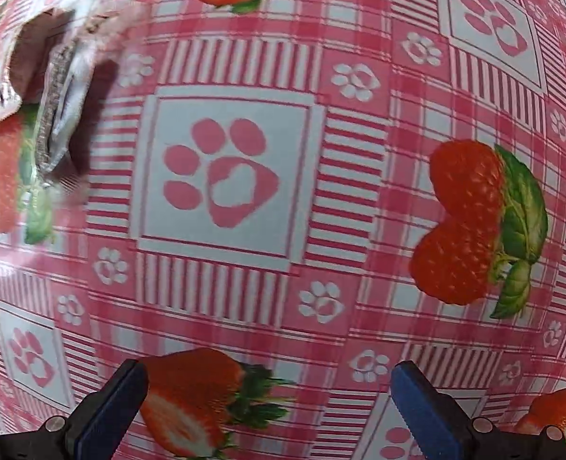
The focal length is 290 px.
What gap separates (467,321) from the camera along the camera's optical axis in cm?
12.4

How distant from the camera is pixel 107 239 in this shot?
0.422ft

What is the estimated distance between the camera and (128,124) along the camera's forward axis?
0.395 ft

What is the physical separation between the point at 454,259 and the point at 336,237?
0.191 ft

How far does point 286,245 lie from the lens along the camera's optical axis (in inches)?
4.90

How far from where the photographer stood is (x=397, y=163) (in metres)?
0.117

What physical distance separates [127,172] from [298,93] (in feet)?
0.277

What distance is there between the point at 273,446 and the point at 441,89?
0.209m

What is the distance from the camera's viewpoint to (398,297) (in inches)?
4.89

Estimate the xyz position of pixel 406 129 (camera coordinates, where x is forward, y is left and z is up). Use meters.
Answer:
(0.114, -0.053, 0.045)

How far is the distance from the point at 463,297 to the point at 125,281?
16.8 cm

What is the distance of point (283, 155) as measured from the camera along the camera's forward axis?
120 millimetres

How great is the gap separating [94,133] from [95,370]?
139 millimetres

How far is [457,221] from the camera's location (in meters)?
0.118

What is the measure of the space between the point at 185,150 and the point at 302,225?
60 millimetres

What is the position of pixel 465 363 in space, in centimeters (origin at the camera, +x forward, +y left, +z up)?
(12.7, -10.2, -6.7)

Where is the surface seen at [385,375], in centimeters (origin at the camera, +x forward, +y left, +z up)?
(13.0, -5.4, -7.1)

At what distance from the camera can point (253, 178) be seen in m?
0.121
